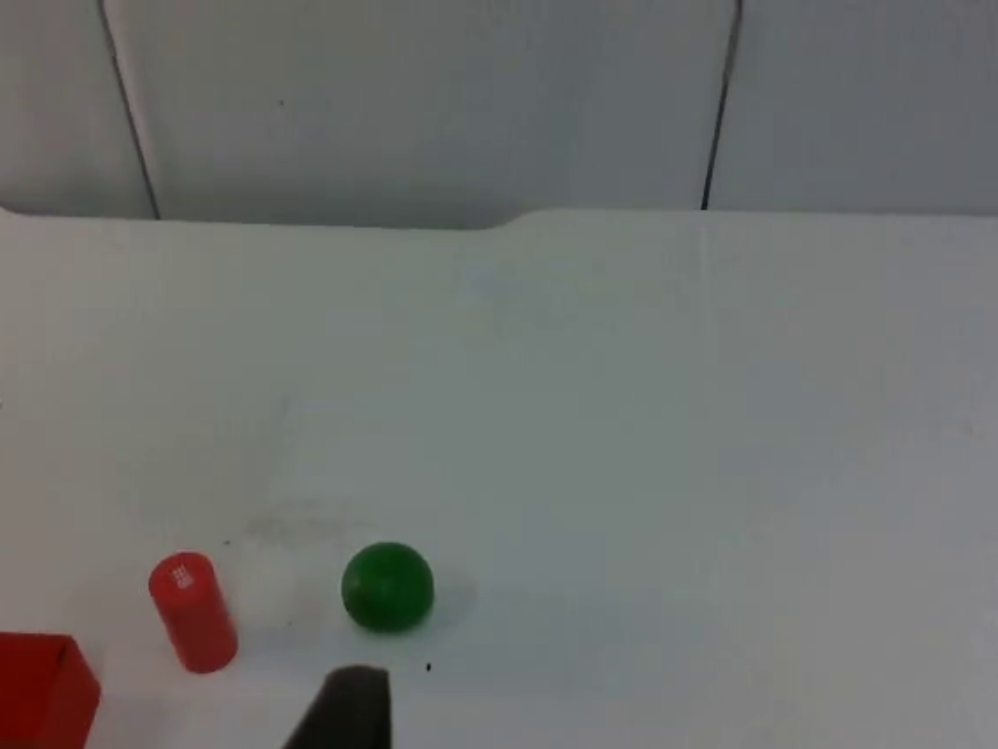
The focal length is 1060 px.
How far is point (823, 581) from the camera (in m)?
0.528
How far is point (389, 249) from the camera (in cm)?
72.2
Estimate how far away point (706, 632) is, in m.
0.510
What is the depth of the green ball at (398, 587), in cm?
50.1
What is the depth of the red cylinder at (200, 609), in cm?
45.4
